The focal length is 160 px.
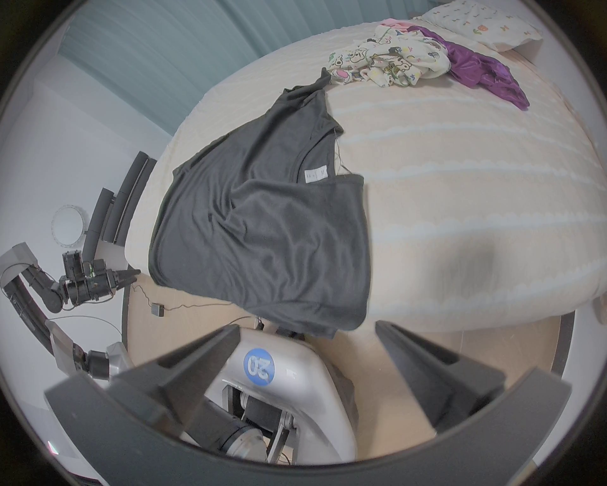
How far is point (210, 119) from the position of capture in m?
0.526

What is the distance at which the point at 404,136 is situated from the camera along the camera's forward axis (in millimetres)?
179

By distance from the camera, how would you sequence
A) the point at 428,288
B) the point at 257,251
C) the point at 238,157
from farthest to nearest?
the point at 238,157
the point at 257,251
the point at 428,288

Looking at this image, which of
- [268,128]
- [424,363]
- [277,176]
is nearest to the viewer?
[424,363]

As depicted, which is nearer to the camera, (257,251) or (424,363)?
(424,363)

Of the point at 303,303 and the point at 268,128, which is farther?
the point at 268,128

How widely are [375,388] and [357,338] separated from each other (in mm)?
73

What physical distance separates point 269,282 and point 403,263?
150 mm

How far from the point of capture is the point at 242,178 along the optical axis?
0.265 metres

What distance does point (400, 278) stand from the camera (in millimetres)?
144

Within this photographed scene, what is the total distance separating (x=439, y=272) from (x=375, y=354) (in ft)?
0.347

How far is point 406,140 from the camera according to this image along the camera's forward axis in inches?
6.95

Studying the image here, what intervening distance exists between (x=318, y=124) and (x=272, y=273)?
23.3 centimetres

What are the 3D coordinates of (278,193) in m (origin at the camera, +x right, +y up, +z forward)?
(-0.035, 0.070, 0.226)

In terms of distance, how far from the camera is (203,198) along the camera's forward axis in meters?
0.319

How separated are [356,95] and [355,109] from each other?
53 millimetres

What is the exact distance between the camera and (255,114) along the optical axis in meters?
0.354

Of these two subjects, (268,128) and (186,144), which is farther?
(186,144)

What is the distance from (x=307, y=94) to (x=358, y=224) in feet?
1.015

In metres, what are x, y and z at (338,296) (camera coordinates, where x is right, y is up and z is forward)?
(0.036, -0.054, 0.161)

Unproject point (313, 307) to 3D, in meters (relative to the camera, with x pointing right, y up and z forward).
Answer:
(0.012, -0.068, 0.167)

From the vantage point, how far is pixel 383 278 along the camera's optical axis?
0.151 meters

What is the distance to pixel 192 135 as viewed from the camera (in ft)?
1.852
